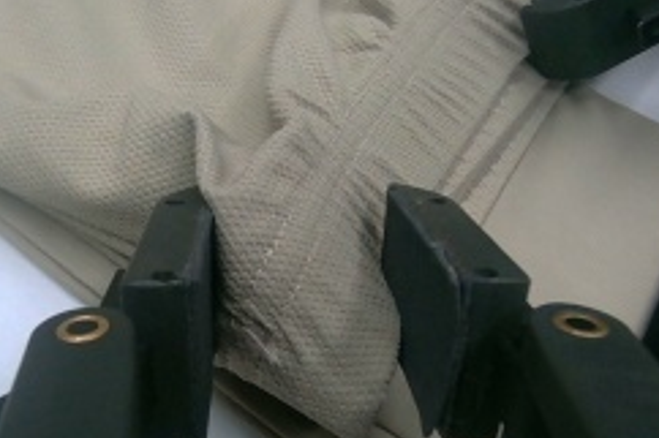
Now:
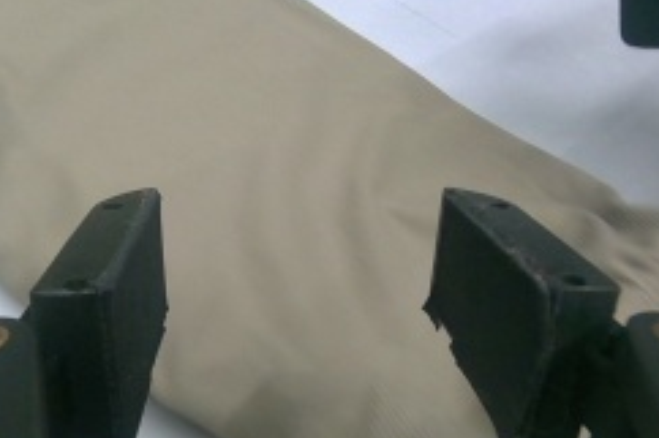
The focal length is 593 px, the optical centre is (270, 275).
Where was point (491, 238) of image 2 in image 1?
on the gripper
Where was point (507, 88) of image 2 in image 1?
out of view
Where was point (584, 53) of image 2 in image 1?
out of view
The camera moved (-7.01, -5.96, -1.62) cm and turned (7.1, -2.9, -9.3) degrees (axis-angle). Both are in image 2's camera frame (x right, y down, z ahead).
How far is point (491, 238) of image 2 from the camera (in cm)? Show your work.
Same point in image 1: it moves with the camera, so can't triangulate
Depth ≈ 9.2 cm
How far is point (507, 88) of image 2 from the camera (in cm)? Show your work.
Same point in image 1: out of view, so can't triangulate
Depth ≈ 23.9 cm
